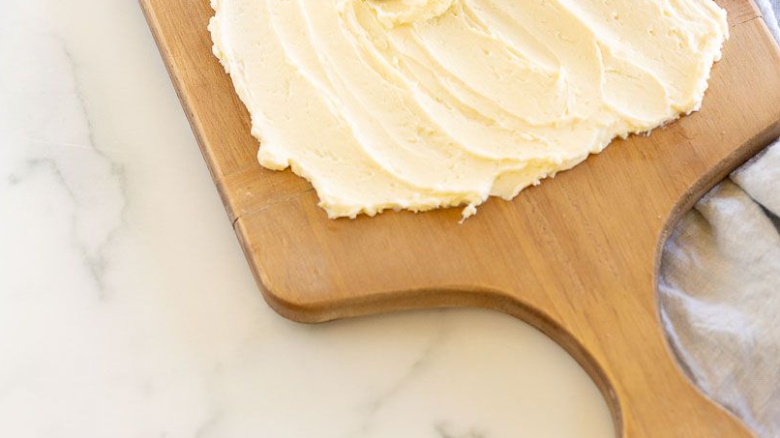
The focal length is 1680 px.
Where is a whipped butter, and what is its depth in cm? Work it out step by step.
Pixel: (460, 38)
Edge pixels: (223, 66), (718, 7)
Size in the image = √((718 − 223)² + (66 − 7)²) = 499 px
True size ≈ 18.5 cm
Distance from the camera = focal length × true size ÷ size in the image = 1680 × 18.5 ÷ 499 = 62.3 cm
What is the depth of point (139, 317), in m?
0.595
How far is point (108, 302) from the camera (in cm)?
59.8
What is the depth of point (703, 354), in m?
0.581
